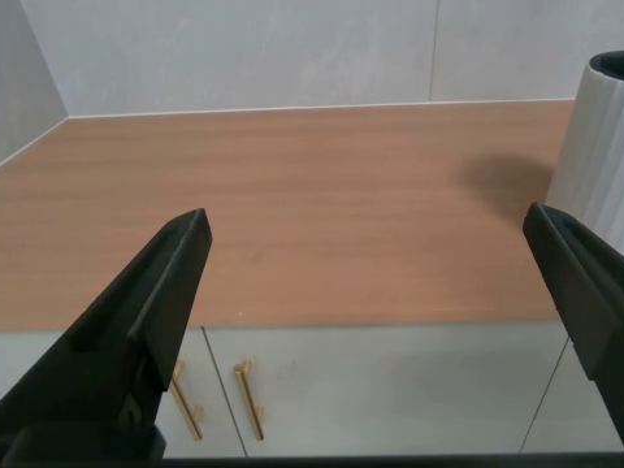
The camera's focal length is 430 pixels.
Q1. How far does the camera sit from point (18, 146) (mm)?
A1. 794 mm.

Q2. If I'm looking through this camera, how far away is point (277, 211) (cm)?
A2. 56 cm.

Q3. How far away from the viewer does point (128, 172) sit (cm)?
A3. 69 cm.

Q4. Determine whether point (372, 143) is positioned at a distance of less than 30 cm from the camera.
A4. No.

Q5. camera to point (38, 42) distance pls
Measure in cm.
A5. 84 cm.

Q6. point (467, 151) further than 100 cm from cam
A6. No.

